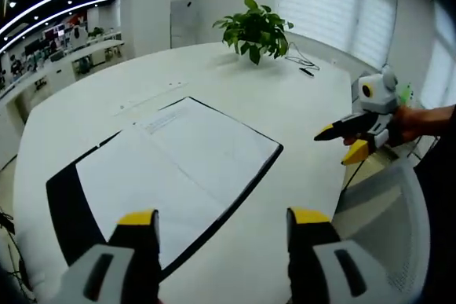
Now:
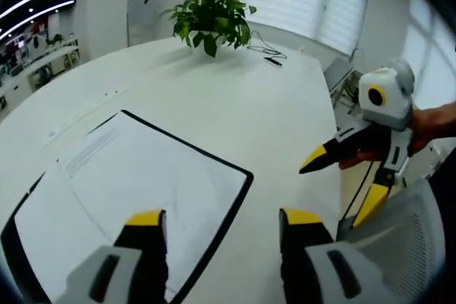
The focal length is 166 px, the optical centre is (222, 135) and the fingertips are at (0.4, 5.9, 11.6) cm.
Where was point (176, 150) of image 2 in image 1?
[232, 125]
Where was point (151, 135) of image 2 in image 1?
[214, 114]
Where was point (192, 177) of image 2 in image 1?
[244, 141]
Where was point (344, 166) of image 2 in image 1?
[347, 143]
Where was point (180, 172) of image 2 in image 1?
[236, 137]
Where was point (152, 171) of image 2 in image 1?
[217, 135]
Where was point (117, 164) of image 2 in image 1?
[191, 129]
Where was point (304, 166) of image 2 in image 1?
[318, 135]
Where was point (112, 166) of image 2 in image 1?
[187, 130]
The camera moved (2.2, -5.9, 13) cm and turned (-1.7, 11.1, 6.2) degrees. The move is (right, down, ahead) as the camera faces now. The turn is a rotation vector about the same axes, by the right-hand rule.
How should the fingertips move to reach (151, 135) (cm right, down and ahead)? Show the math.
In image 1: (214, 114)
Lens distortion: too large to triangulate
Estimated depth: about 27.3 cm
Right of the camera: about -12.6 cm
Down from the camera: about 0.0 cm
Offset = (right, down, depth) - fingertips = (-12.6, 0.0, 27.3) - (0.4, 5.9, 11.6) = (-13.0, -5.9, 15.7) cm
Is that point where the fingertips would close? no
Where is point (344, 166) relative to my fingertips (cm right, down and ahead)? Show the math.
In image 1: (347, 143)
Lens distortion: too large to triangulate
Estimated depth: about 19.3 cm
Right of the camera: about 17.9 cm
Down from the camera: about 4.7 cm
Offset = (right, down, depth) - fingertips = (17.9, 4.7, 19.3) - (0.4, 5.9, 11.6) = (17.5, -1.2, 7.7) cm
Is that point where the fingertips would close? no
